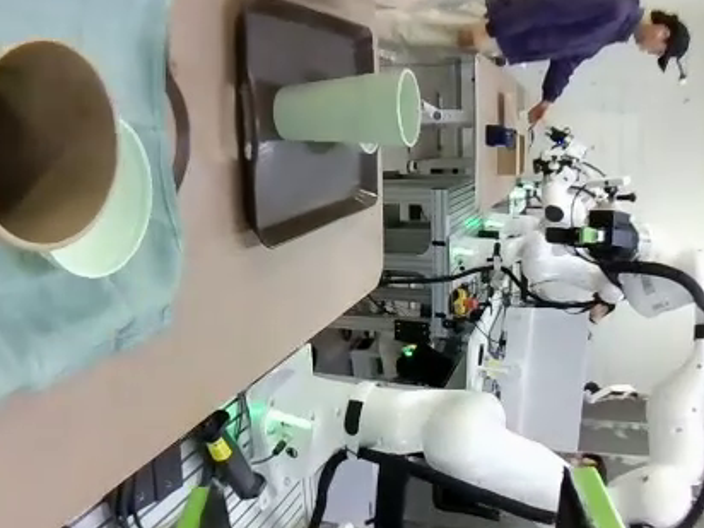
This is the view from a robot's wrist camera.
Question: Which is closest to the camera between the spot at pixel 140,323 and the spot at pixel 255,417?
Answer: spot at pixel 140,323

Question: Depth to the spot at pixel 26,176, please. Use mm. Number only.
Answer: 286

Question: Which has the larger distance to the camera, the spot at pixel 622,407 or the spot at pixel 11,65?
Answer: spot at pixel 622,407

Question: Range to the spot at pixel 416,354? Use mm. Number only.
Answer: 3197

